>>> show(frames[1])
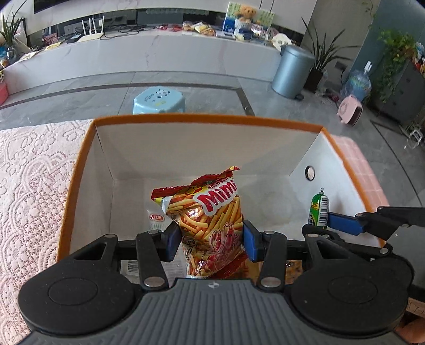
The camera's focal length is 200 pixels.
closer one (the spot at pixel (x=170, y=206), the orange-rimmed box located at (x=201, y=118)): spot at pixel (x=170, y=206)
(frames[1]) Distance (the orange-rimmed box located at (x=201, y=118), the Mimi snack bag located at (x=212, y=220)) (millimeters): 121
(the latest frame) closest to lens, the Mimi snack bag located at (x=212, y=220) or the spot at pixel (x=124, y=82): Mimi snack bag located at (x=212, y=220)
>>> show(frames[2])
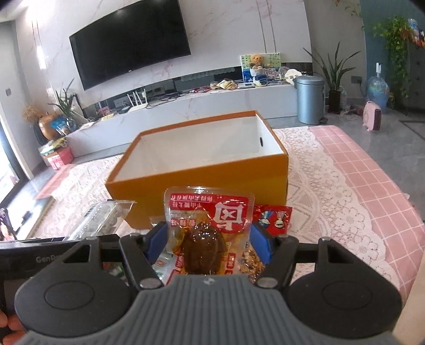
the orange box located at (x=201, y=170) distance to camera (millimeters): 280
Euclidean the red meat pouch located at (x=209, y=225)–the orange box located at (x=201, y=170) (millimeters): 155
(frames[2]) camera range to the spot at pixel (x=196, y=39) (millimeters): 1511
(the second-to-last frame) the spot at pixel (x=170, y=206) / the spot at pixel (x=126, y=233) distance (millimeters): 132
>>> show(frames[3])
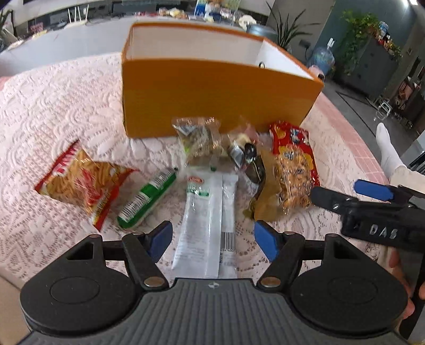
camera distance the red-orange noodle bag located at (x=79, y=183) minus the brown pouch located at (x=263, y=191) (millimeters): -63
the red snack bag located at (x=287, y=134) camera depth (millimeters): 289
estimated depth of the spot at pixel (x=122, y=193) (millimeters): 206
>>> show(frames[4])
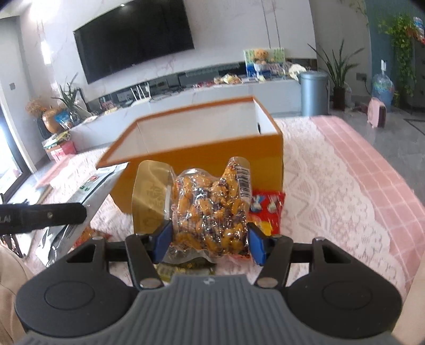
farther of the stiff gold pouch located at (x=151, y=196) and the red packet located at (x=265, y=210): red packet
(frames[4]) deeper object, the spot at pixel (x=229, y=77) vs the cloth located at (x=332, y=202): spot at pixel (x=229, y=77)
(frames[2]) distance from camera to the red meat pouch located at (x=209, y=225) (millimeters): 132
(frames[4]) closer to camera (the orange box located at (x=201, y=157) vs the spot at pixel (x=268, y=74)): orange box located at (x=201, y=157)
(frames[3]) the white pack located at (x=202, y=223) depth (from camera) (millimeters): 194
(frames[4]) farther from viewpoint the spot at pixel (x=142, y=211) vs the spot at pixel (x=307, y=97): spot at pixel (x=307, y=97)
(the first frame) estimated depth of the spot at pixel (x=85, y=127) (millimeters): 318
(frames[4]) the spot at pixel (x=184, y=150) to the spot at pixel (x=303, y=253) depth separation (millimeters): 189
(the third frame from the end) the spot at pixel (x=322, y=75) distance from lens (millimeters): 1597
